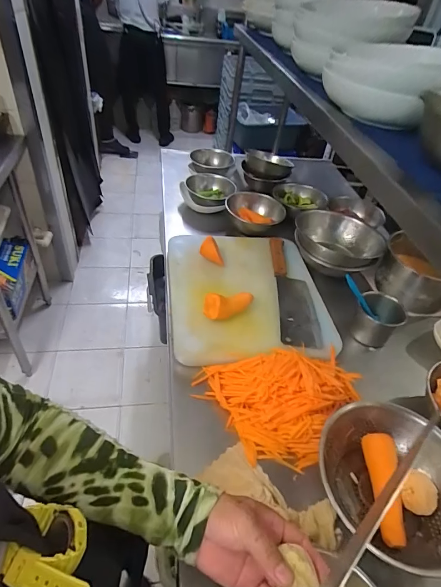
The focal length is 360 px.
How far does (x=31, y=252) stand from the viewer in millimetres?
1612

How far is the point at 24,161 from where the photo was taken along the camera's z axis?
1.463m

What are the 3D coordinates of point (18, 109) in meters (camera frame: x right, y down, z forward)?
(-0.765, -0.697, 1.359)

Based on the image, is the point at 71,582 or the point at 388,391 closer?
the point at 71,582

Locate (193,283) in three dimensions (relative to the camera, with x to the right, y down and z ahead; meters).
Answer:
(-0.063, -0.024, 0.838)

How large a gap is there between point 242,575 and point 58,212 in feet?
5.617

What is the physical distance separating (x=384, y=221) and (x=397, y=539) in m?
0.769

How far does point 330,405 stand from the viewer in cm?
62.5

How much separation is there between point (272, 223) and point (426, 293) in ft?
1.343

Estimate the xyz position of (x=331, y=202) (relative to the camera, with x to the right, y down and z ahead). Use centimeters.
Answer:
(32.9, -27.2, 106.7)

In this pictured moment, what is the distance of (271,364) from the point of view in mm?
650

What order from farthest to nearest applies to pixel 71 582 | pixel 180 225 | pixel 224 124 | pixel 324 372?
pixel 224 124 → pixel 180 225 → pixel 324 372 → pixel 71 582

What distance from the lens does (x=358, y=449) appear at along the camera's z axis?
0.605m

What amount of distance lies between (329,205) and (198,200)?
391mm

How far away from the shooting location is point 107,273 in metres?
2.027

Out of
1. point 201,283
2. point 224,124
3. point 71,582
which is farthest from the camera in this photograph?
point 224,124

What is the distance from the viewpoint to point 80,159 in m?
2.345

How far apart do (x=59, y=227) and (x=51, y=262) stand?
17.7 centimetres

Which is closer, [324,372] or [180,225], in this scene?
[324,372]

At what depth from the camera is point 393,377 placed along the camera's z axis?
0.735 metres

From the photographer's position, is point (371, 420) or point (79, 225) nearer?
point (371, 420)

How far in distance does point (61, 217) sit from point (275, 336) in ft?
4.690

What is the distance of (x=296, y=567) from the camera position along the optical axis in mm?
346
